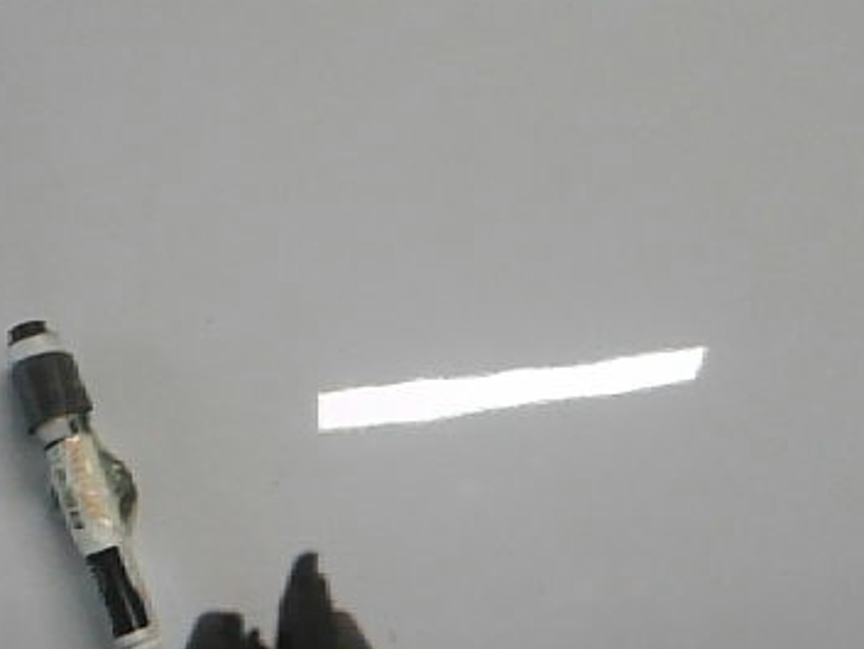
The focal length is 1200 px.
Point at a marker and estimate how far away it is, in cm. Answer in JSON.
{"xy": [91, 483], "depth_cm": 39.8}
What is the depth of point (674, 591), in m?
0.418
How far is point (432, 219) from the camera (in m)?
0.429
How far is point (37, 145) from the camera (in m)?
0.432
